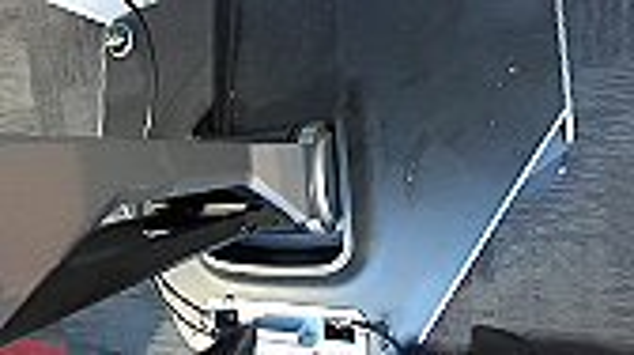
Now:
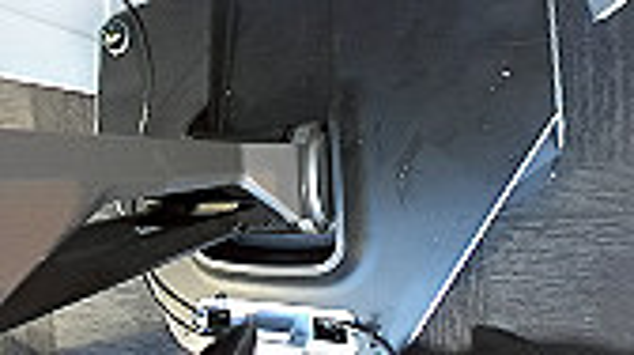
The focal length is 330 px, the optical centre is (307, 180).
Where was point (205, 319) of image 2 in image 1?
[213, 319]
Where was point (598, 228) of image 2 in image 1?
[607, 224]
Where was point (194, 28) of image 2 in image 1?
[197, 29]
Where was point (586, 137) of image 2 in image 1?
[594, 133]
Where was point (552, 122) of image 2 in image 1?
[560, 119]
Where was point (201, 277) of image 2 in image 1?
[208, 278]
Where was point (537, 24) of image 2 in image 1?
[545, 18]
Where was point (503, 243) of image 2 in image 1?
[511, 244]
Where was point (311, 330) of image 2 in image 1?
[321, 330]
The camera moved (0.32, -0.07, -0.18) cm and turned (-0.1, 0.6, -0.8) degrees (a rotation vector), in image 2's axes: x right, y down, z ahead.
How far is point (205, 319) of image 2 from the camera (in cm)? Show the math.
Same point in image 1: (213, 319)
Lens distortion: small
With the camera's turn undone = (213, 319) rotated by (0.1, -0.6, 0.8) degrees = (207, 317)
Shift in x = 207 - 205 = 2 px, too small to triangulate
Estimated depth ≈ 45.8 cm
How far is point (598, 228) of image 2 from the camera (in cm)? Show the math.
Same point in image 1: (607, 224)
Lens distortion: small
With the camera's turn undone = (607, 224) rotated by (0.1, -0.6, 0.8) degrees = (600, 227)
Shift in x = 600 - 598 = 2 px, too small to triangulate
Estimated depth ≈ 56.4 cm
